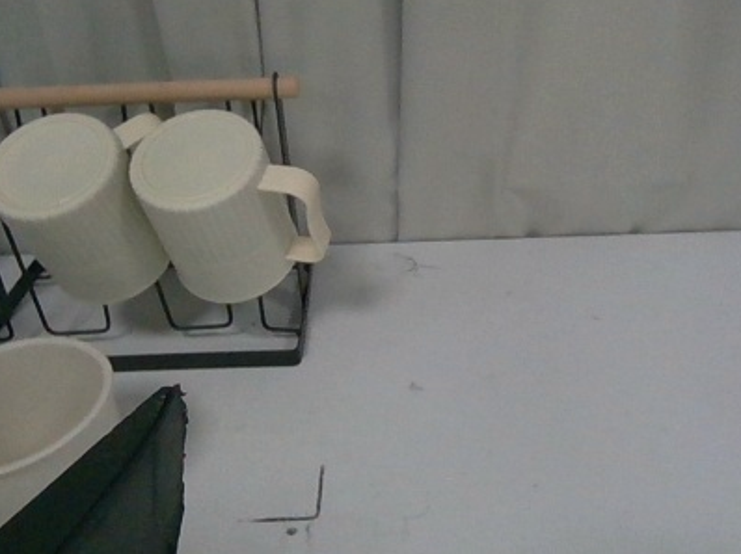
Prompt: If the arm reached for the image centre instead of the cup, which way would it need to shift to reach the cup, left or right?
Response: left

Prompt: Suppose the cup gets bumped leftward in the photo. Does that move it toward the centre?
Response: no

